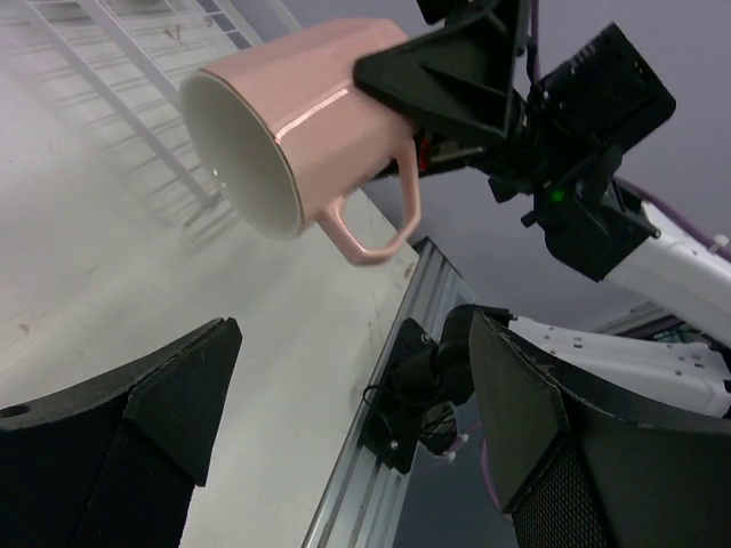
Looking at pixel (26, 314) and pixel (297, 279), what sits nearer the lens is pixel (26, 314).
Between pixel (593, 263) and pixel (676, 195), the one more in the foreground is pixel (593, 263).
Looking through the camera, pixel (150, 289) is about fifteen inches away.
The camera is separated from pixel (176, 311) by fifteen inches.
Relative to the camera, pixel (499, 175) sits at a depth of thirteen inches.
As the crow flies, pixel (676, 195) to pixel (150, 289) is twenty-six inches.
